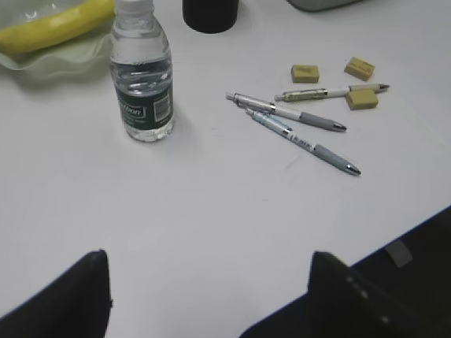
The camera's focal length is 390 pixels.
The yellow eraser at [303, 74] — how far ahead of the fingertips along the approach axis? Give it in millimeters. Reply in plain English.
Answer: Moving straight along its axis, the tool tip reaches the level of the yellow eraser at [303, 74] after 408 millimeters.
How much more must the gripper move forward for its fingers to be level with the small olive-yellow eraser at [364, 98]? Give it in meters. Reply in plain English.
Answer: Along the gripper's pointing direction, the small olive-yellow eraser at [364, 98] lies ahead of the fingertips by 0.380 meters.
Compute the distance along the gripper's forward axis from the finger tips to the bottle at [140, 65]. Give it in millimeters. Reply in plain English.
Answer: Projected onto the approach axis, the distance from the fingertips to the bottle at [140, 65] comes to 255 millimeters.
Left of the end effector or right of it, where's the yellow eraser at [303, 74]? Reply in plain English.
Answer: For alignment with the yellow eraser at [303, 74], the direction of travel is right.
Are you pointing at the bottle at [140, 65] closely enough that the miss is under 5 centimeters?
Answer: no
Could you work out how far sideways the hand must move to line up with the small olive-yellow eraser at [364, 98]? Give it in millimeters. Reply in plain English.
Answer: The TCP must translate sideways to align with the small olive-yellow eraser at [364, 98], by 198 millimeters right.
